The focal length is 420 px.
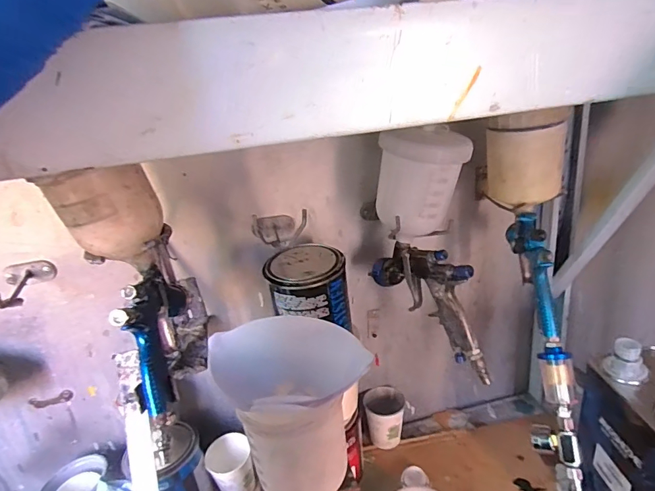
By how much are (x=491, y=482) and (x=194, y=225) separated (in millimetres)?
608

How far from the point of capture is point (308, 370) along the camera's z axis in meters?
0.417

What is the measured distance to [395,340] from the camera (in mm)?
747

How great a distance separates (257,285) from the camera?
652 millimetres

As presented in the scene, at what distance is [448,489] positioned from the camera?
67.8 centimetres

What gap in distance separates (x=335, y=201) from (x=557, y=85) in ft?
1.411

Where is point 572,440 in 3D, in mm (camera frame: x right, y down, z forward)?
(277, 221, 480)

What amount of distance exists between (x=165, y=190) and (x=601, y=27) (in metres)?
0.495

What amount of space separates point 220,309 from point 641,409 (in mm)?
550

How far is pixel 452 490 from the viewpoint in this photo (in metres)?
0.676

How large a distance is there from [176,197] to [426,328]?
472 millimetres

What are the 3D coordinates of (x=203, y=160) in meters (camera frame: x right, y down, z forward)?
(-0.164, -0.113, 0.563)

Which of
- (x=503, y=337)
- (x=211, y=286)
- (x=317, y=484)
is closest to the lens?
(x=317, y=484)

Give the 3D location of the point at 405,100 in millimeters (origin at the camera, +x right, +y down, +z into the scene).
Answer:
(35, -64, 188)

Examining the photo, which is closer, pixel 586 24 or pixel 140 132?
pixel 140 132

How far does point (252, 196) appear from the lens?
1.974 feet

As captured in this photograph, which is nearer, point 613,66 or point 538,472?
point 613,66

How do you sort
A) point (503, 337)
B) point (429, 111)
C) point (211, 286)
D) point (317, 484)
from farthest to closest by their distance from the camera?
point (503, 337)
point (211, 286)
point (317, 484)
point (429, 111)

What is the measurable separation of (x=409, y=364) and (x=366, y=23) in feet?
2.245

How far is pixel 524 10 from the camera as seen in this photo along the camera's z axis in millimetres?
185

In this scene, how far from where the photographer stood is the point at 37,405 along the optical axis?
64.3 cm

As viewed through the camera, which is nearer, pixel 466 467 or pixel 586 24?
pixel 586 24

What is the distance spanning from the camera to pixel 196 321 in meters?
0.635
